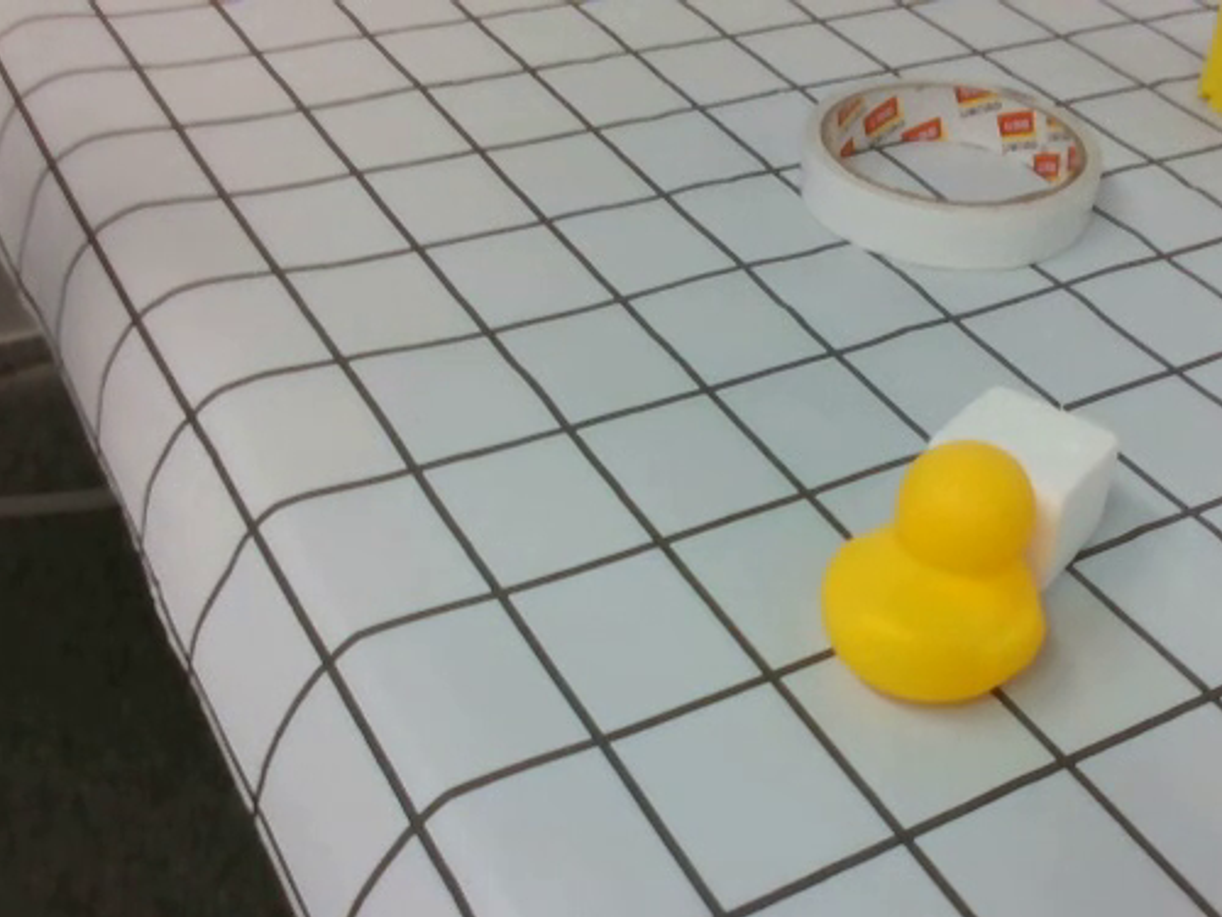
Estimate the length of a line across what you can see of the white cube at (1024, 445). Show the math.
Real size: about 3.9 cm
Endpoints: (983, 394), (1094, 531)
Apparent size = sqrt((1094 - 983)^2 + (531 - 394)^2) = 176 px
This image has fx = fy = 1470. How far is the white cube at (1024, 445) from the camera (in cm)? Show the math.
Depth = focal length * real size / apparent size = 1470 * 3.9 / 176 = 32.6 cm
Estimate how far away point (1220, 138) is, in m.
0.497
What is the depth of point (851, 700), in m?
0.297
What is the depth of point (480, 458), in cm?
34.3
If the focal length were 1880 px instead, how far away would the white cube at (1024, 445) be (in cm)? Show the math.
Depth = focal length * real size / apparent size = 1880 * 3.9 / 176 = 41.7 cm
